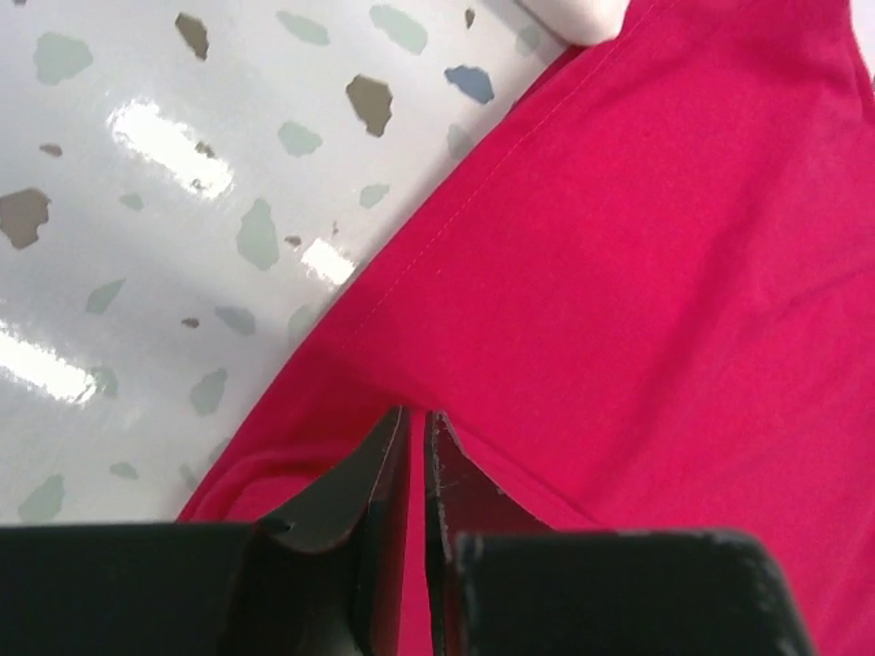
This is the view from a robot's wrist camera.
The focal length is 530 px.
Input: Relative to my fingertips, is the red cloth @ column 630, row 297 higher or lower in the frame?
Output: higher
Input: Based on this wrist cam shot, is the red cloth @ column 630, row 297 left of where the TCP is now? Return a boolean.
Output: false
